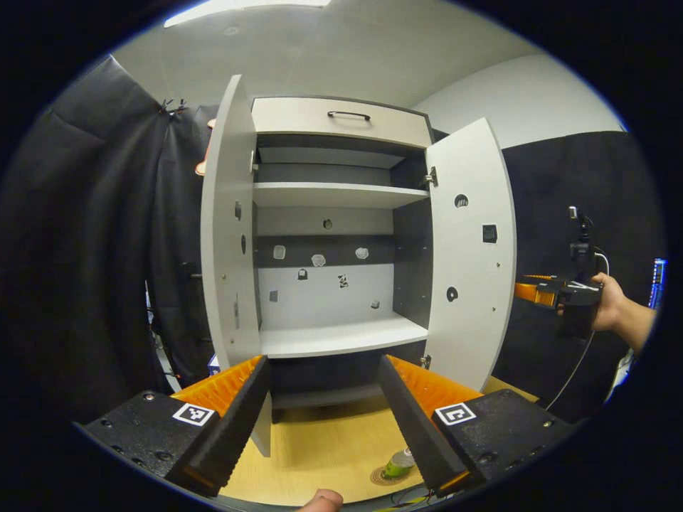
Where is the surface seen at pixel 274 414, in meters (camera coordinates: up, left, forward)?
(-0.561, 0.197, 0.524)

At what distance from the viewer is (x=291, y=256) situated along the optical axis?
0.717 metres

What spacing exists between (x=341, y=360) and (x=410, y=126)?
892 mm

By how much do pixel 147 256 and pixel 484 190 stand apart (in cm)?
99.2

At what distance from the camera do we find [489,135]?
12.75 inches

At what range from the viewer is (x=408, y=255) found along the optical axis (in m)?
0.715

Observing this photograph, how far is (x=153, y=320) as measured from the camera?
0.592 metres

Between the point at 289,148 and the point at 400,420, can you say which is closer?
the point at 400,420

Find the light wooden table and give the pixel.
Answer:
(320, 455)

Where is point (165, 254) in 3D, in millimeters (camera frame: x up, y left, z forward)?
(8, 616, 626)

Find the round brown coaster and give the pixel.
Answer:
(379, 476)

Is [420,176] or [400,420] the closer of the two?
[400,420]

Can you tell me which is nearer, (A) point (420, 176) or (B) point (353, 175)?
(A) point (420, 176)

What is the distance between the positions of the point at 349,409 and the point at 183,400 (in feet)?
2.497

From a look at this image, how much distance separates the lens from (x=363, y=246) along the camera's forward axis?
785mm

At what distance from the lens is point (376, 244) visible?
0.799 m

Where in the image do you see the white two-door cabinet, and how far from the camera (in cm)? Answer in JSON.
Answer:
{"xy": [334, 235], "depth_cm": 75.6}

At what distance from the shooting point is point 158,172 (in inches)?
22.88

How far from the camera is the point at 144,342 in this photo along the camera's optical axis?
0.492 m

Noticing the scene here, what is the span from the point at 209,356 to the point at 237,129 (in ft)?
2.883
